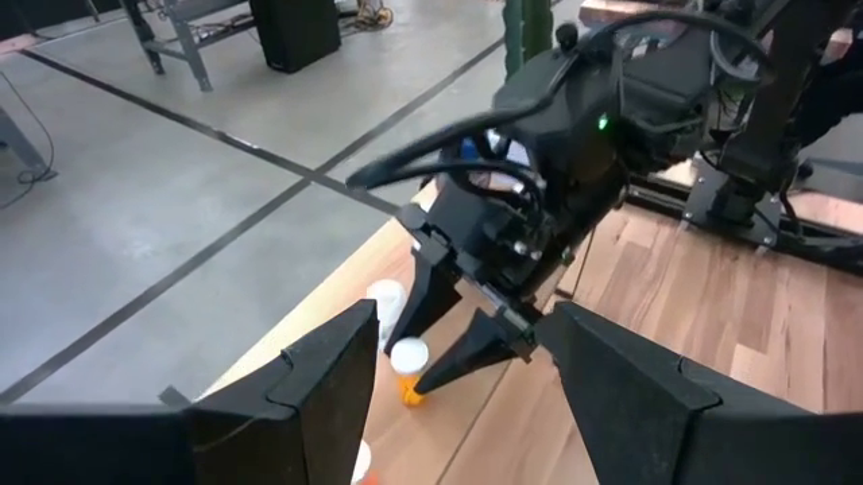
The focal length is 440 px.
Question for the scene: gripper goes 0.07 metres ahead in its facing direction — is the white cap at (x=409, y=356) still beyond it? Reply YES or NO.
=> YES.
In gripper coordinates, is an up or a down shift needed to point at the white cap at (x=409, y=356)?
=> Down.
